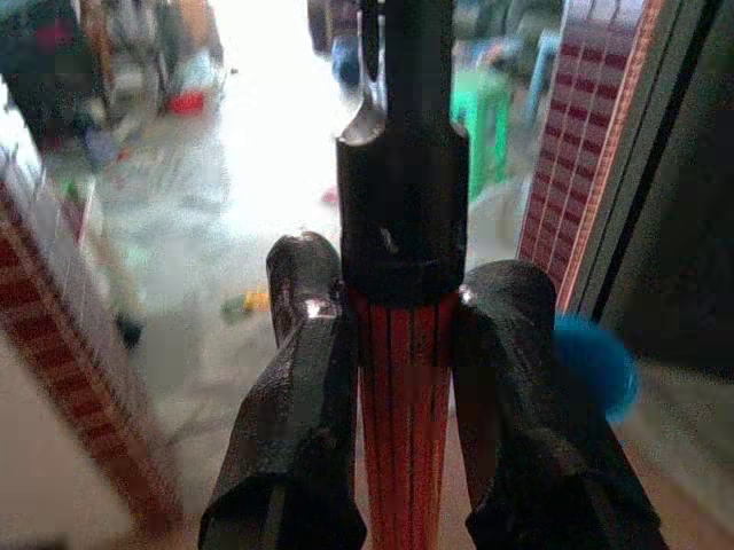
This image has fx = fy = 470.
Need the farther of the surface at (666, 86) and the surface at (390, 301) from the camera. The surface at (666, 86)
In this image, which is closer: the surface at (622, 386) or the surface at (232, 446)? The surface at (232, 446)
Range to the surface at (353, 212) (mm)? About 80 millimeters
Could you work out the distance between the surface at (666, 86) and the surface at (22, 389) (mm)? About 1048 millimeters
Quick one: depth of the surface at (21, 279) (mm)? About 494 millimeters
Give me the depth of the surface at (22, 389). I need it in mm. About 582 millimeters
